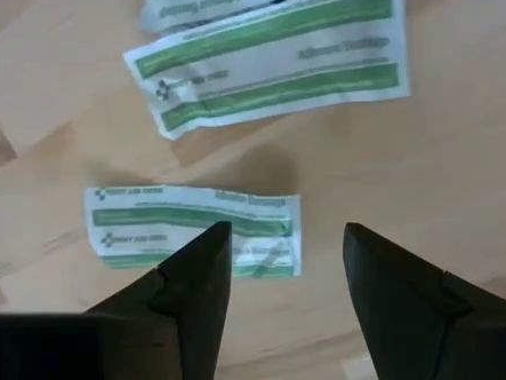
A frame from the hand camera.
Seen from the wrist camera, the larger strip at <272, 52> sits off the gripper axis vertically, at 52 mm up.
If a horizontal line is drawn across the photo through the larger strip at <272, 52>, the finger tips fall below it.
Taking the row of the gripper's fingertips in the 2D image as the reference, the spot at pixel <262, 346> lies below it.
